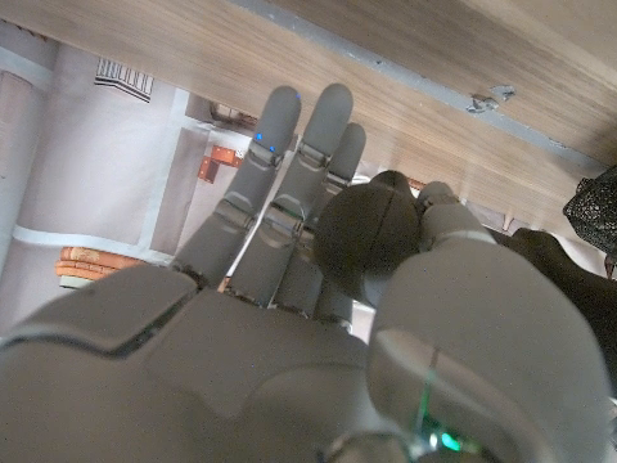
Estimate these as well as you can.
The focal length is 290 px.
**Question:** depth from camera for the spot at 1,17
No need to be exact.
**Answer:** About 14 in

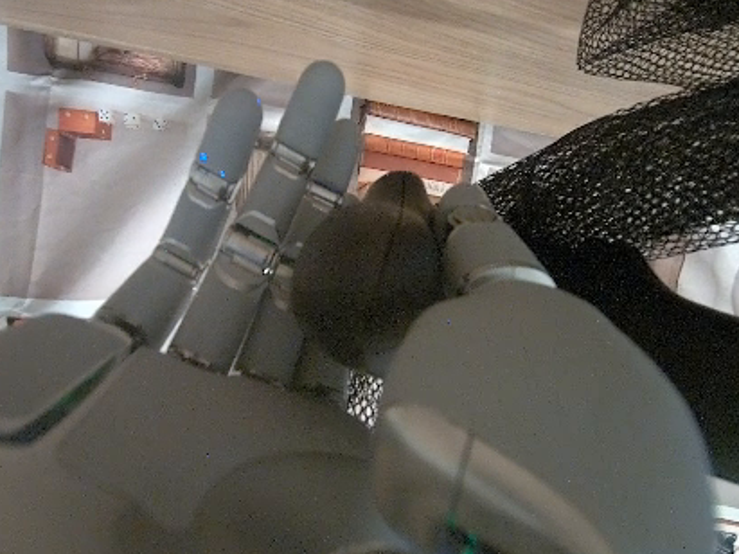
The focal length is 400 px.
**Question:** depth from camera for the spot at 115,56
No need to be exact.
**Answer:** About 14 in

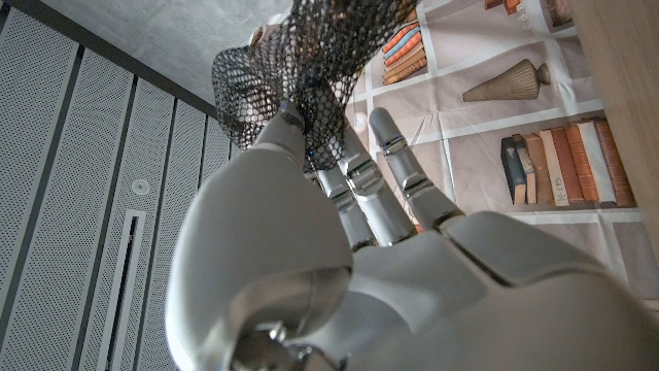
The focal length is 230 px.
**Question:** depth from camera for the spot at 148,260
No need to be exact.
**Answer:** About 43 in

